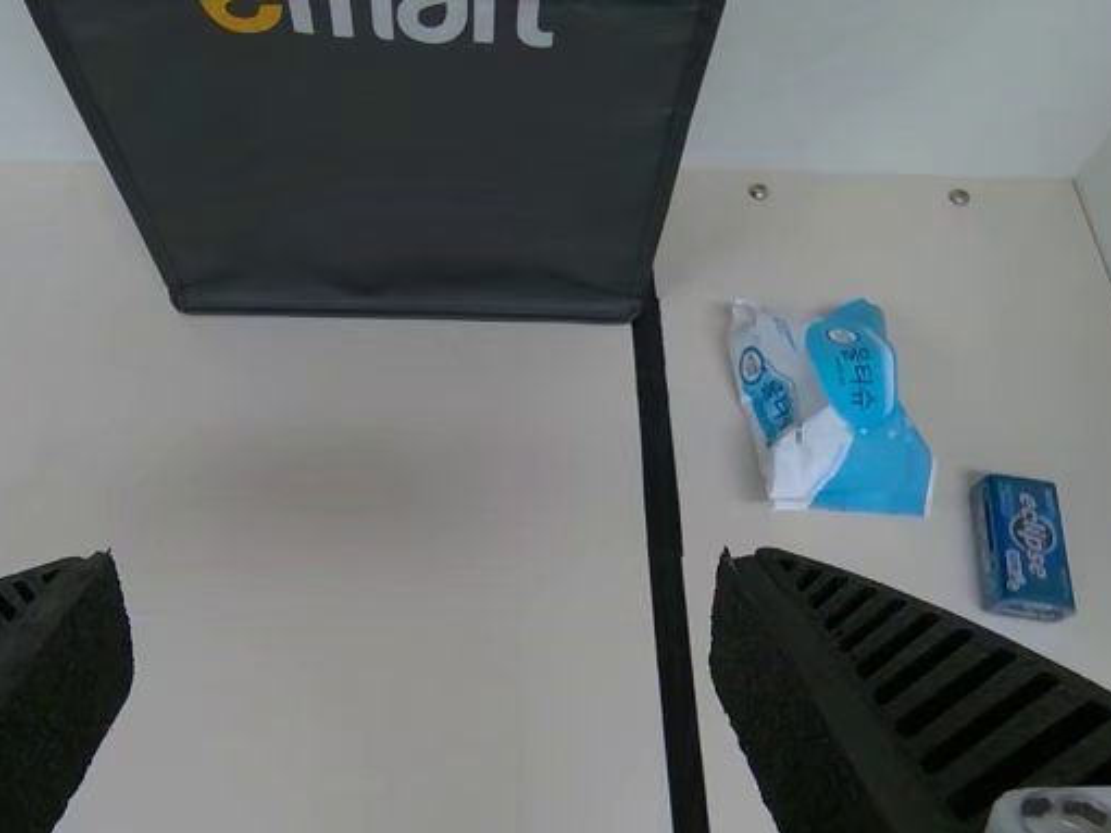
width (the small blue box @ 1025,544)	4.4 centimetres.
lens-to-small blue box @ 1025,544 distance	45.6 centimetres.
d(the small blue box @ 1025,544, the black strip @ 668,607)	19.6 centimetres.
max dimension of the small blue box @ 1025,544	8.1 centimetres.
the blue-white packet @ 835,414 z-depth	44.0 centimetres.
